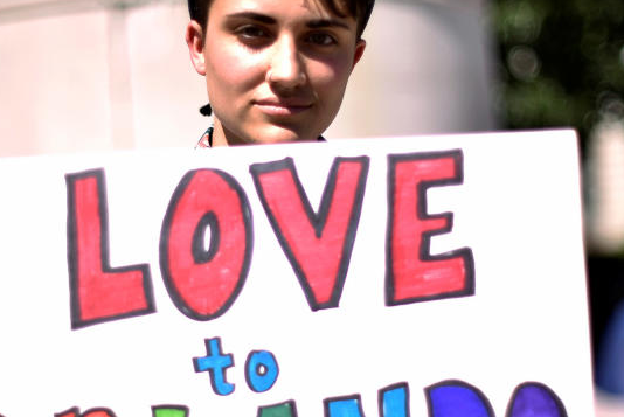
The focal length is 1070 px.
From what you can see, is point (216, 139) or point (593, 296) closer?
point (216, 139)

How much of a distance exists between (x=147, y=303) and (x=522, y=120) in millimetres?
12517

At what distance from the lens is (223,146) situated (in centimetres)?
181

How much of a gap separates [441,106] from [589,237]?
23.6 metres

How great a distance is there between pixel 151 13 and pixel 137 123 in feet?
1.48

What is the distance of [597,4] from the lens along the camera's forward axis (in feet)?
43.8

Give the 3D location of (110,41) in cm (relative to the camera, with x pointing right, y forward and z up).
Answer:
(-82, 434, 68)

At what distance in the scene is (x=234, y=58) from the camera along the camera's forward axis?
175 centimetres

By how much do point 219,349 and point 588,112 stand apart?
13.1m

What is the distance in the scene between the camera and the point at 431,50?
16.0ft

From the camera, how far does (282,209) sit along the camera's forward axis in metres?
1.79

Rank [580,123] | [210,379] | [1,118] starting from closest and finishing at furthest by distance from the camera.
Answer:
[210,379], [1,118], [580,123]

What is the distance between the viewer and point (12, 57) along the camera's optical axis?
4407 millimetres

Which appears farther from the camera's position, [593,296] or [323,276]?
[593,296]

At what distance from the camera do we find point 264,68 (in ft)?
5.70

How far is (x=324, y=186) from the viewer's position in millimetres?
1801

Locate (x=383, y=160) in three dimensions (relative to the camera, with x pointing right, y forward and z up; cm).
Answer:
(12, 183, 8)

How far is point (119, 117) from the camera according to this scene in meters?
4.32

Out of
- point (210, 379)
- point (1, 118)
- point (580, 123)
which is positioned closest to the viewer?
point (210, 379)

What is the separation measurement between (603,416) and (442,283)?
396 cm

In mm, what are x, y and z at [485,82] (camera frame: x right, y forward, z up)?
(857, 5316, 623)

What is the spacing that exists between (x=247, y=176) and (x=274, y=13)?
27cm

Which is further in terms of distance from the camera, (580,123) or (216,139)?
(580,123)
